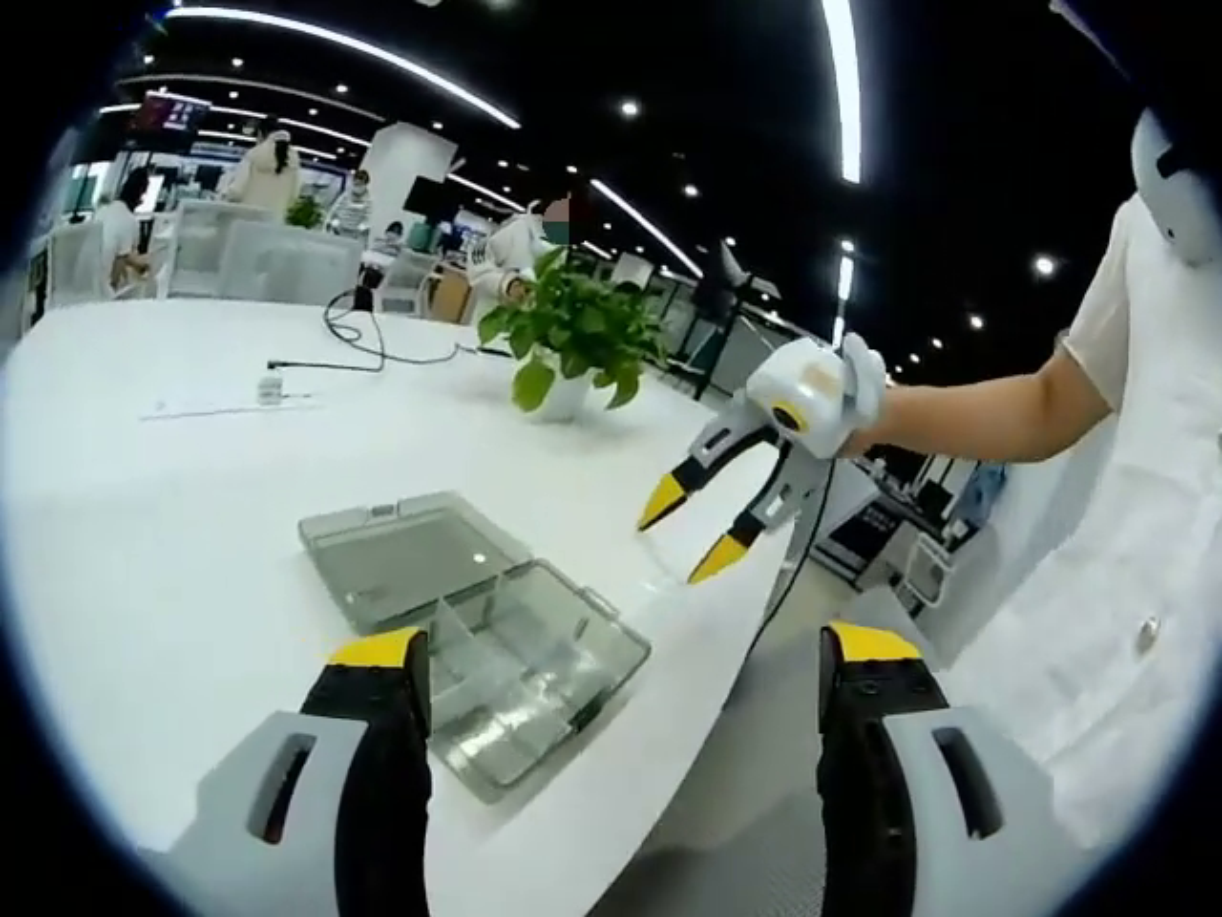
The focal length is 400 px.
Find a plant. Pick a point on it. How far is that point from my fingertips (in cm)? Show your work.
Where the fingertips would meet: pixel (631, 646), depth ≈ 11.6 cm
Plant: pixel (575, 325), depth ≈ 67.3 cm
Ahead = object depth − fingertip depth = 67.3 − 11.6 = 55.7 cm
Right of the fingertips ≈ -8.1 cm
Down from the fingertips ≈ -28.9 cm
Distance = √(ahead² + right² + down²) = √(55.7² + (-8.1)² + (-28.9)²) = 63.3 cm
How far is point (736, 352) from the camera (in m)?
5.430
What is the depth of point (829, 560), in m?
2.757
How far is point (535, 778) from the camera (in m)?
0.183
